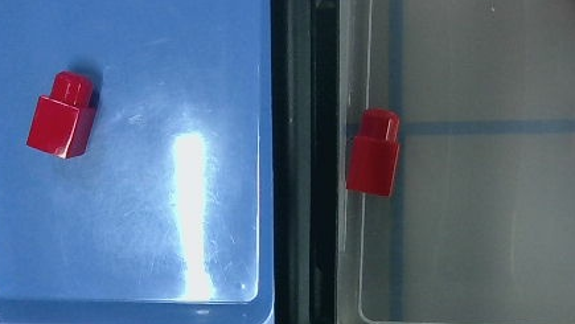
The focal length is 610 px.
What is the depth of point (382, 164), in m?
0.410
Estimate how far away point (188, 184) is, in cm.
45.7
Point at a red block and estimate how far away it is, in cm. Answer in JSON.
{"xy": [64, 117], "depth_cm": 42.1}
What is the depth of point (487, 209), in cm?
45.0
